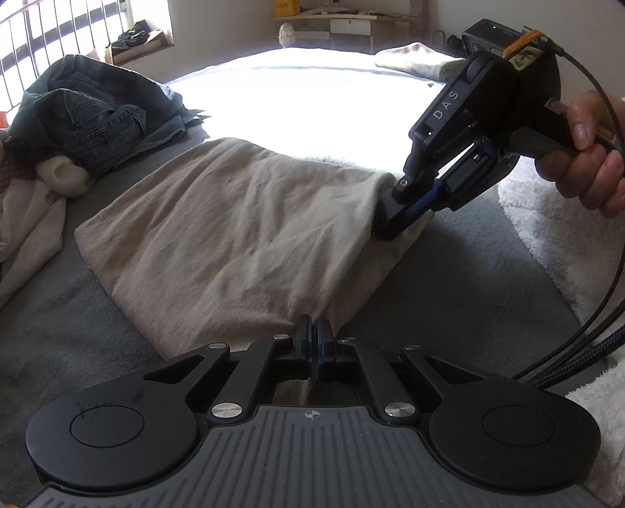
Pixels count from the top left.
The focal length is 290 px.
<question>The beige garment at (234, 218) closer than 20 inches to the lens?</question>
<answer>Yes</answer>
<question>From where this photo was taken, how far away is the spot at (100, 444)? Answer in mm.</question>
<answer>37 millimeters</answer>
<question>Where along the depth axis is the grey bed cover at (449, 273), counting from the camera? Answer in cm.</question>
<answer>22.4 centimeters</answer>
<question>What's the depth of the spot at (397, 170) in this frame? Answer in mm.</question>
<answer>322 millimeters</answer>
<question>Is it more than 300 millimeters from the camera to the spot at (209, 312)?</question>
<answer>No</answer>
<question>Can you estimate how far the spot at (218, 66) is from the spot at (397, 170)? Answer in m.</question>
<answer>0.967 meters</answer>
